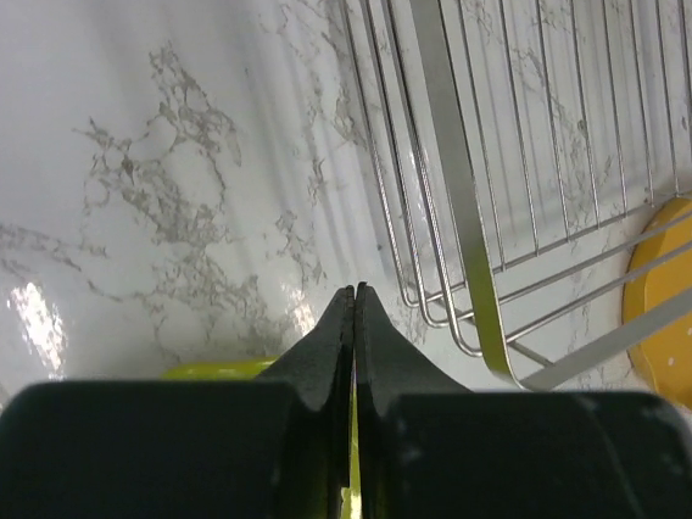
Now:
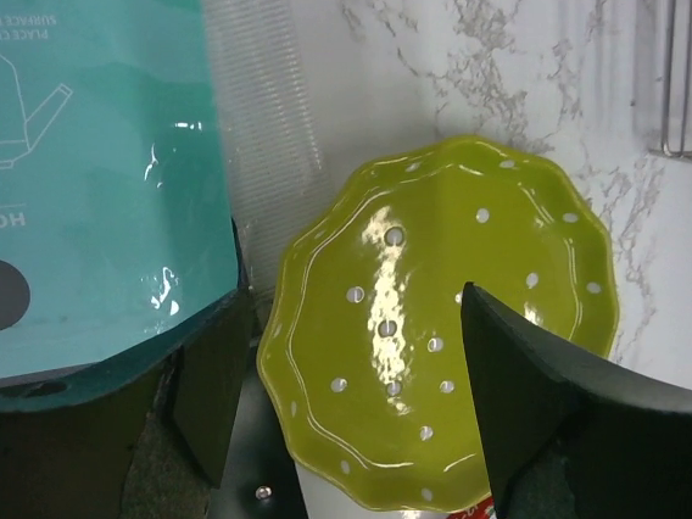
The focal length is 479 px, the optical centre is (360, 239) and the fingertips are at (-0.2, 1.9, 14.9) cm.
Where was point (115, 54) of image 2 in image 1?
out of view
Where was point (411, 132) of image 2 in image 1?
[133, 361]
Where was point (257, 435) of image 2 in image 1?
out of view
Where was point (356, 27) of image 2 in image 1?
[26, 276]
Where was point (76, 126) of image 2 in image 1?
out of view
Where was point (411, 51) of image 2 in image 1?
[106, 279]
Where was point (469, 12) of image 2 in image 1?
[167, 219]
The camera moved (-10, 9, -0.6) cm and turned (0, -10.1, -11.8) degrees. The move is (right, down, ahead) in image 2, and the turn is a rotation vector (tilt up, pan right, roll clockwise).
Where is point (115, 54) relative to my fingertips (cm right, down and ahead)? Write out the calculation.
Same point in image 1: out of view, so can't triangulate
Estimated depth ≈ 19.0 cm
Right of the camera ≈ -9.9 cm
Down from the camera ≈ -7.5 cm
Offset = (right, down, depth) - fingertips = (-9.9, -7.5, 19.0) - (-0.2, 1.9, 14.9) = (-9.7, -9.4, 4.1) cm
If I closed now, would that point be between the fingertips? no
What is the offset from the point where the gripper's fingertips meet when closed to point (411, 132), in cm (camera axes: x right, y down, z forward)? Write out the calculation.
Same point in image 1: (133, 361)
Lens distortion: small
Corrected for the turn = (133, 361) rotated by (0, 10.1, 11.8) degrees = (211, 315)
Disparity in x = 211 - 411 = -200 px
Pixels from centre = 211 - 360 = -149 px
Depth = (focal length · move right - pixels from centre · move ahead) / disparity = (479 · (-10) - (-149) · (-0.6)) / (-200) = (-4790 - 89.4) / (-200) = -4879.4 / (-200) = 24.4 cm
Right of the camera = (x - centre x) · depth / focal length = (411 - 360) · 24.4 / 479 = 2.6 cm
Down from the camera = (y - centre y) · depth / focal length = (132 - 239) · 24.4 / 479 = -5.5 cm
Offset = (right, down, depth) - fingertips = (2.6, -5.5, 24.4) - (-0.2, 1.9, 14.9) = (2.8, -7.4, 9.5) cm
If I closed now, would that point be between the fingertips? no
